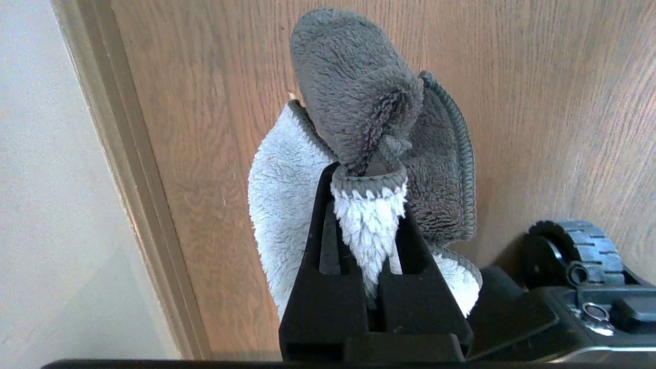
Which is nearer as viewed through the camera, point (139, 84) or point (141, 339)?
point (139, 84)

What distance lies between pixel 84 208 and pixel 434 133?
1.290 ft

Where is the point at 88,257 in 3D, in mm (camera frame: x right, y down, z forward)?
(-270, 75, 378)

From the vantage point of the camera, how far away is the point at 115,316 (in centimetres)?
42.5

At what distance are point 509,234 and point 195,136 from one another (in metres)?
0.512

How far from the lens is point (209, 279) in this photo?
1.934 feet

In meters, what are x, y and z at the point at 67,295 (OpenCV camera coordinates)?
(-0.273, 0.109, 0.350)

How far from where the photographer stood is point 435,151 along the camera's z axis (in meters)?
0.137

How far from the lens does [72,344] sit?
0.359 m

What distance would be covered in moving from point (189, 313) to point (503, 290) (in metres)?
0.508

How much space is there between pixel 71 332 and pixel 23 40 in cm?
29.2

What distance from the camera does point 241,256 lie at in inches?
22.30

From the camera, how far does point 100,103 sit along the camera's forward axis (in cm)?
37.5

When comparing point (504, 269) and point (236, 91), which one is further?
point (504, 269)

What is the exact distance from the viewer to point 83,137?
36.4cm

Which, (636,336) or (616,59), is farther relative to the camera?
(616,59)

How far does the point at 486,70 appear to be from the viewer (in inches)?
16.86
